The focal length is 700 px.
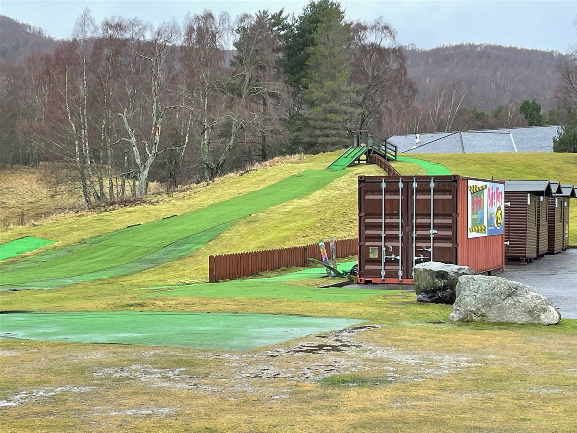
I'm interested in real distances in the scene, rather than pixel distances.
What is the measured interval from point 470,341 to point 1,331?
7631 millimetres

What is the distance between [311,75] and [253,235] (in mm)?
40947

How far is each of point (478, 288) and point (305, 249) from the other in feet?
40.7

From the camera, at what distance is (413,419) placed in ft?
20.6

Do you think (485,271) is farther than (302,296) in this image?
Yes

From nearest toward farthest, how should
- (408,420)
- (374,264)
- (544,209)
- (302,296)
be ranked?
(408,420) → (302,296) → (374,264) → (544,209)

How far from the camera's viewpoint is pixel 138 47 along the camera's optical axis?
52562 millimetres

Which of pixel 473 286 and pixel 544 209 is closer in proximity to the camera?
pixel 473 286

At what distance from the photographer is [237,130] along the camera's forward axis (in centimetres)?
5853

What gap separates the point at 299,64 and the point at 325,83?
275 inches

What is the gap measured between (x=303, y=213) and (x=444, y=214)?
17.9 meters

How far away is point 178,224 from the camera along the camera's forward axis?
36938mm

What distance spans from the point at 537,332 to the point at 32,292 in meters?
15.7

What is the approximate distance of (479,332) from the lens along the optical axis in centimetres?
1170

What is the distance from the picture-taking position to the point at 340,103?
224ft

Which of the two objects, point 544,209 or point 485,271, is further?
point 544,209

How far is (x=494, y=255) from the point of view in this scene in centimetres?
2336

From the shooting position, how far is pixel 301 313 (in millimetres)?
13789

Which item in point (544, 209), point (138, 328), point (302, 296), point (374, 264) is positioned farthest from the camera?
point (544, 209)

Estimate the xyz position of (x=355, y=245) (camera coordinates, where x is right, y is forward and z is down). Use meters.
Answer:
(2.65, 27.69, 1.17)

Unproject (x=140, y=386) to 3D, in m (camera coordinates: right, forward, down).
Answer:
(-1.60, 7.54, 1.84)

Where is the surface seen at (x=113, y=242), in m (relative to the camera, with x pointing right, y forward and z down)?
(-8.52, 33.94, 1.26)

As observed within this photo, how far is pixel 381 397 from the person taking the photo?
23.2 feet
